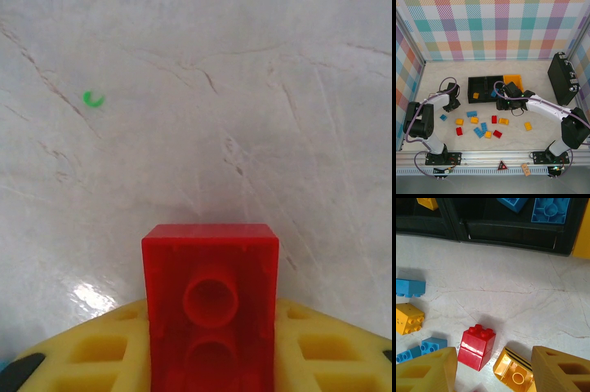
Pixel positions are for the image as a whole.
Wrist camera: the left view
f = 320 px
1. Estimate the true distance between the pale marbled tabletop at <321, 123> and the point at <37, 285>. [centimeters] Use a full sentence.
In the real scene, the pale marbled tabletop at <321, 123> and the point at <37, 285> are separated by 10 centimeters, point to point.
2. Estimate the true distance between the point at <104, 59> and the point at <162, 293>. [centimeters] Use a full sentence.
In the real scene, the point at <104, 59> and the point at <162, 293> are separated by 7 centimeters, point to point.
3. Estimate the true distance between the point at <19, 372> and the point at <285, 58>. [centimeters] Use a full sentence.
In the real scene, the point at <19, 372> and the point at <285, 58> are separated by 10 centimeters, point to point.
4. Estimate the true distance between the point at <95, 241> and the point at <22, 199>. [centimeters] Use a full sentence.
In the real scene, the point at <95, 241> and the point at <22, 199> are separated by 3 centimeters, point to point.
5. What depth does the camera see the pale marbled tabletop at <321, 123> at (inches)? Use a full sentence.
From the viewpoint of this photo, the pale marbled tabletop at <321, 123> is 4 inches away.
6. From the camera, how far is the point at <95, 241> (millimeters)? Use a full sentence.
The camera sees the point at <95, 241> at a depth of 102 millimeters.
